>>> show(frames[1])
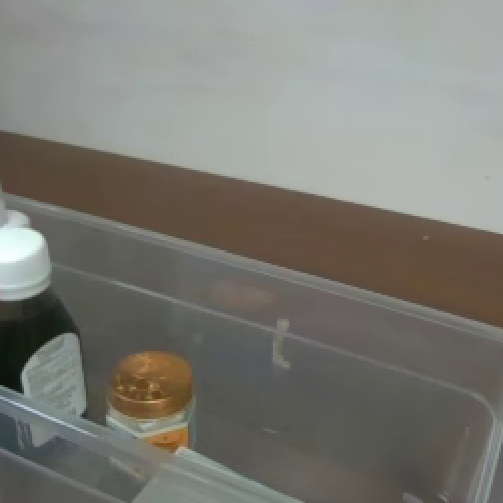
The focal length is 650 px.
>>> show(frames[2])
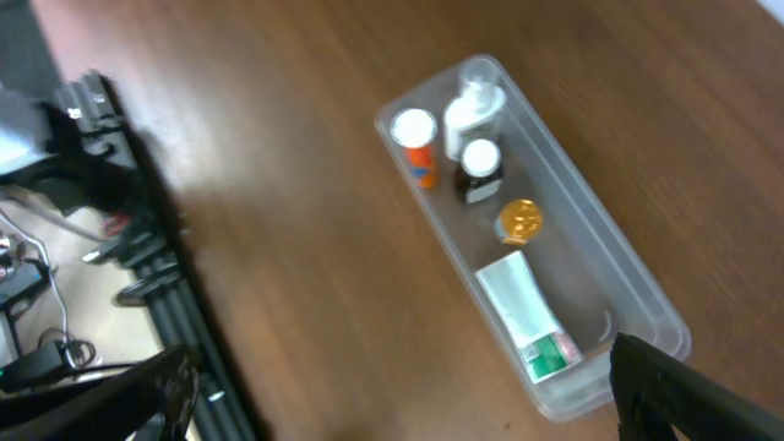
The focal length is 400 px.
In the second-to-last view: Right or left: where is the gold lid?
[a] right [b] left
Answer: b
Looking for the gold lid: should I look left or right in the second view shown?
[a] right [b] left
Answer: a
